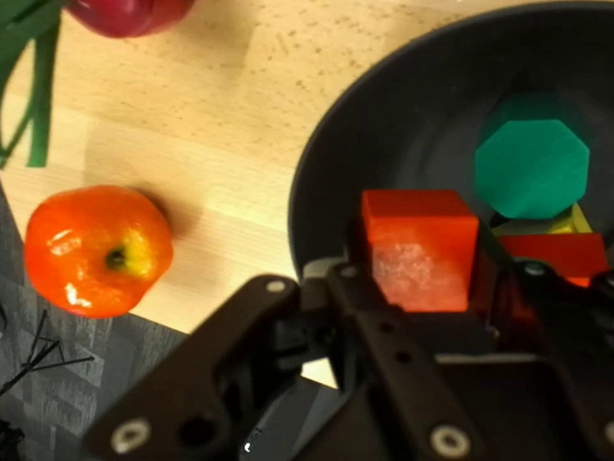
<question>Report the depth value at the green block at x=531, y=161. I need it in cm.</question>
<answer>16.2</answer>
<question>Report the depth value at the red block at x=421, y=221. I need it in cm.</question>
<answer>14.7</answer>
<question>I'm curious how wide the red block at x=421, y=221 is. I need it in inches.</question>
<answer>1.3</answer>
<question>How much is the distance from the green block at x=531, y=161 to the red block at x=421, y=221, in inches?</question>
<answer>1.9</answer>
